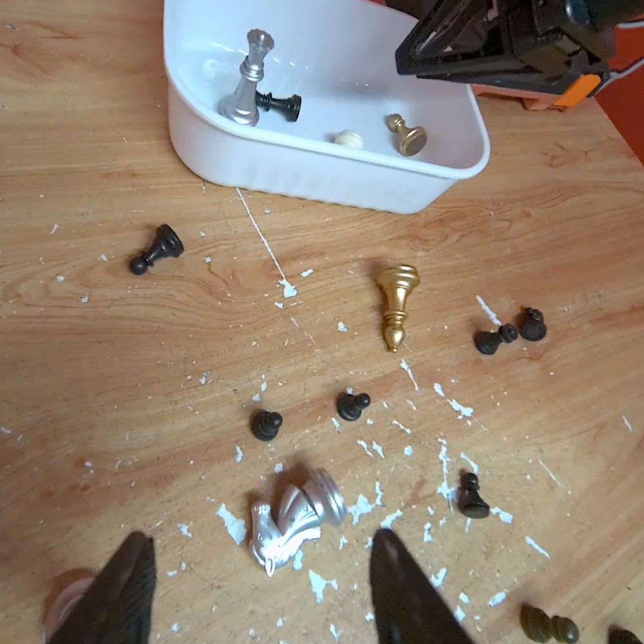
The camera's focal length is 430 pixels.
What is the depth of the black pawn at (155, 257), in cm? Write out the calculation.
Real size ≈ 3.1 cm
Opposite edges: (141, 274), (175, 234)
Size in pixels = √((175 - 141)² + (274 - 234)²) = 52 px
Depth = focal length × real size / size in pixels = 430 × 3.1 / 52 = 25.6 cm
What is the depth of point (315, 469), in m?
0.229
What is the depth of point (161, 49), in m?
0.351
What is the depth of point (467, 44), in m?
0.257
